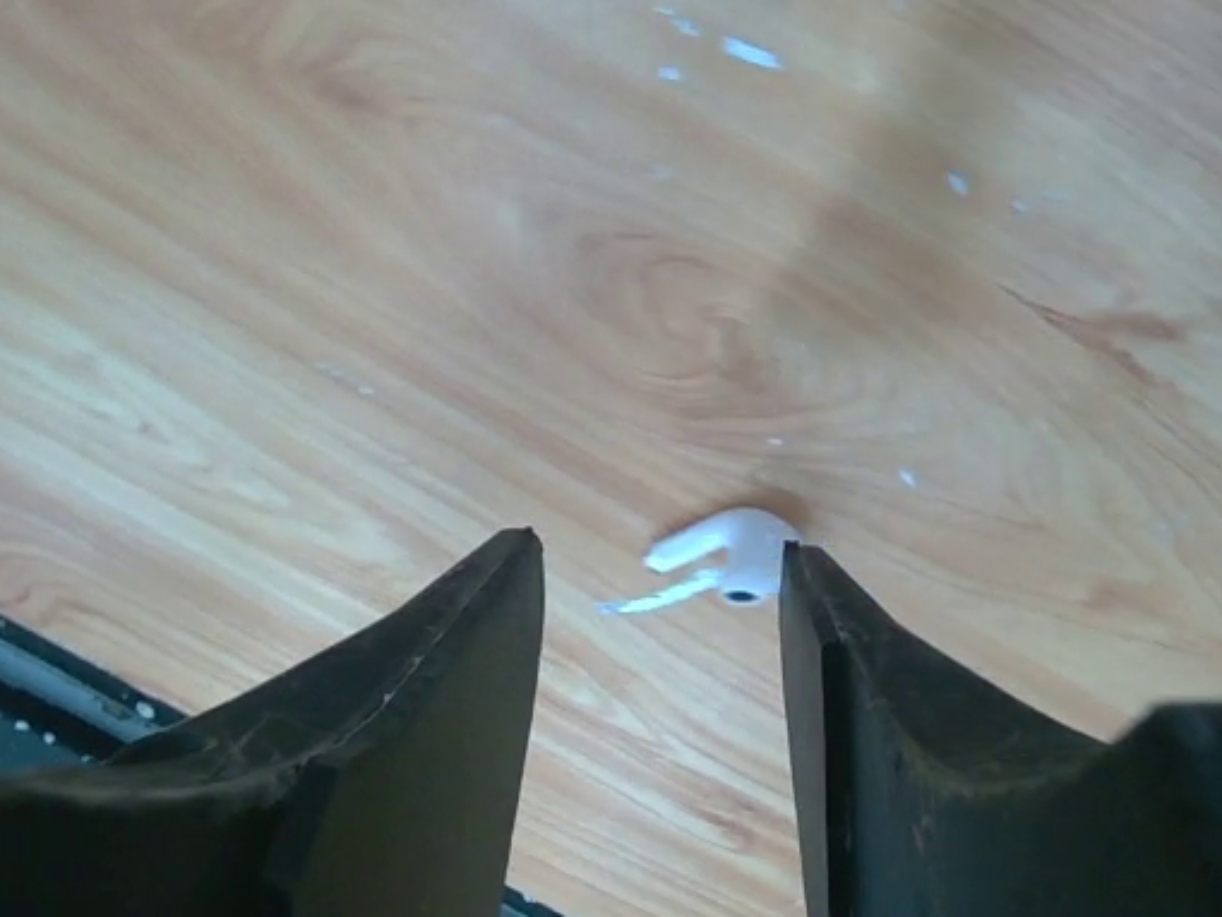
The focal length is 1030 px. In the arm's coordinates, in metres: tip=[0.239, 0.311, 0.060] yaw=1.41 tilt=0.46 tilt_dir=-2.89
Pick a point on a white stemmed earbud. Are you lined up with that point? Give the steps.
White stemmed earbud: at (747, 534)
Spot straight below the gripper: (718, 417)
Offset right in the picture ≈ 0.005 m
Offset up in the picture ≈ -0.025 m
Picture right, in the arm's axes = (cos(yaw), sin(yaw)) = (cos(1.41), sin(1.41)) = (0.160, 0.987)
Picture up, in the arm's axes = (-sin(yaw), cos(yaw)) = (-0.987, 0.160)
Move = offset right × picture right + offset up × picture up = 0.005 × (0.160, 0.987) + (-0.025) × (-0.987, 0.160) = (0.025, 0.001) m
Target = tip + move = (0.239, 0.311) + (0.025, 0.001) = (0.264, 0.312) m
Length of the move = √(0.025² + 0.001²) = 0.025 m
Lined up (within 0.02 m)? 0.025 ≥ 0.02, so no
